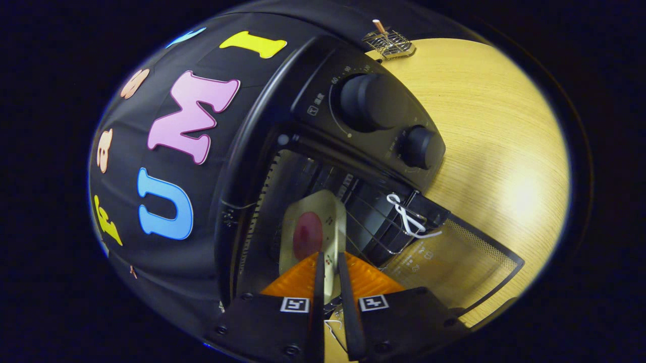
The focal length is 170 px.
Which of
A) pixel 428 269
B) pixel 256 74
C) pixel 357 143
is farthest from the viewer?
pixel 256 74

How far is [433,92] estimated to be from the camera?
0.595 feet

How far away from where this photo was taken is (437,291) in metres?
0.113

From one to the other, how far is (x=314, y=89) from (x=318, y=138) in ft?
0.087

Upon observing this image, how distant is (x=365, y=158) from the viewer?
0.092 metres

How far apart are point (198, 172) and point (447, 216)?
683mm

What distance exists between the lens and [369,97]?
0.061 m

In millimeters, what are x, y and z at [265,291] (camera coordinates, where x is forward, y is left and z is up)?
(74, 37, -70)

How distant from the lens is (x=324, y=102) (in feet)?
0.213

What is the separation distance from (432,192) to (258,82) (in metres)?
0.656

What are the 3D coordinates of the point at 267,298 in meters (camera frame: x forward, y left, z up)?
(0.062, 0.031, -0.065)

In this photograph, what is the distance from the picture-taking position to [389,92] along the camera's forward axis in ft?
0.213

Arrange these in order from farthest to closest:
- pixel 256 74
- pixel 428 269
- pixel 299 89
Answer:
pixel 256 74 → pixel 428 269 → pixel 299 89

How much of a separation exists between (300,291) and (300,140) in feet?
0.312

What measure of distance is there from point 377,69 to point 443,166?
0.499ft

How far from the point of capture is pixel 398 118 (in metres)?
0.074

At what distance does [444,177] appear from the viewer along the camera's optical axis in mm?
158

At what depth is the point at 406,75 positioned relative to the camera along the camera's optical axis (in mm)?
234

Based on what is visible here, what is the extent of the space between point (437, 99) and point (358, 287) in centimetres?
28.6

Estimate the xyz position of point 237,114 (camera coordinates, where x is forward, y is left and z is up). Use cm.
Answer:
(46.8, 32.1, 29.9)

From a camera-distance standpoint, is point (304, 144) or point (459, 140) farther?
point (459, 140)

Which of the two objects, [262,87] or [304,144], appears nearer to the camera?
[304,144]

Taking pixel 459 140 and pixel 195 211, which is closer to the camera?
pixel 459 140
